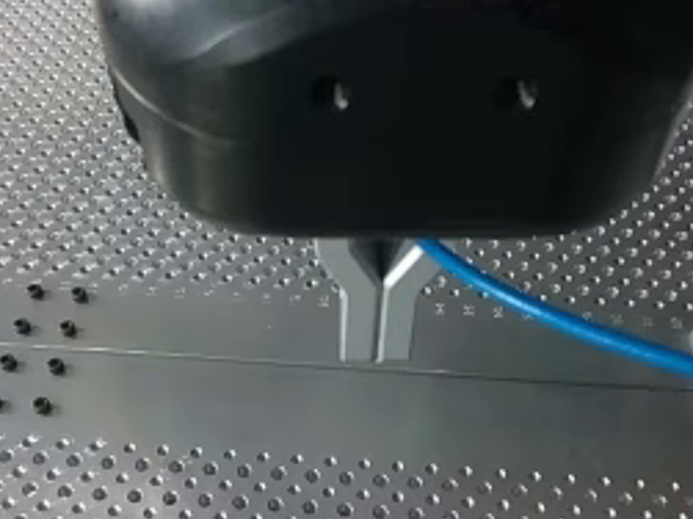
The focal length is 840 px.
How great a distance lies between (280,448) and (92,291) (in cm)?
18.0

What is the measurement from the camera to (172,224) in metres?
0.621

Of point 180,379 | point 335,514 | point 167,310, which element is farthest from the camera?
point 167,310

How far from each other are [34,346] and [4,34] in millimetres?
374

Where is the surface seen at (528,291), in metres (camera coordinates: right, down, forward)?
(0.125, 0.022, 0.583)

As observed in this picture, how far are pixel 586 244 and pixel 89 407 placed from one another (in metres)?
0.370

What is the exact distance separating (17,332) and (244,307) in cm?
14.9

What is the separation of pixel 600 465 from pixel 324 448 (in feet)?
0.538

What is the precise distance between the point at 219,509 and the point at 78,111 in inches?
15.29

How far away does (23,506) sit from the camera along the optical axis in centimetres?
46.1

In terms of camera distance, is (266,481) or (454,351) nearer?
(266,481)

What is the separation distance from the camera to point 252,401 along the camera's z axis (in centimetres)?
51.6

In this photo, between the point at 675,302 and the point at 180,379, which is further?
the point at 675,302

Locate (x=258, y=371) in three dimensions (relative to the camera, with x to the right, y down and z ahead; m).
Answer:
(-0.057, 0.072, 0.532)

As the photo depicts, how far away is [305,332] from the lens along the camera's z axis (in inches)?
21.90

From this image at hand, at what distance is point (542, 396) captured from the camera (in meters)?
0.531

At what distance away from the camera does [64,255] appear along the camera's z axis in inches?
23.33

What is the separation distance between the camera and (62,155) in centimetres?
66.6

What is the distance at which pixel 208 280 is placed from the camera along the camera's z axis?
0.584m

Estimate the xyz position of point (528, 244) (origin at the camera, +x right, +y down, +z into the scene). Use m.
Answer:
(0.134, -0.011, 0.624)

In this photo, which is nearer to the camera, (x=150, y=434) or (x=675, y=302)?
(x=150, y=434)

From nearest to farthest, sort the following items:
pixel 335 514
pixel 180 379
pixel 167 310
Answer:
pixel 335 514
pixel 180 379
pixel 167 310

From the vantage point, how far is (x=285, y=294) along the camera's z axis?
0.578 metres
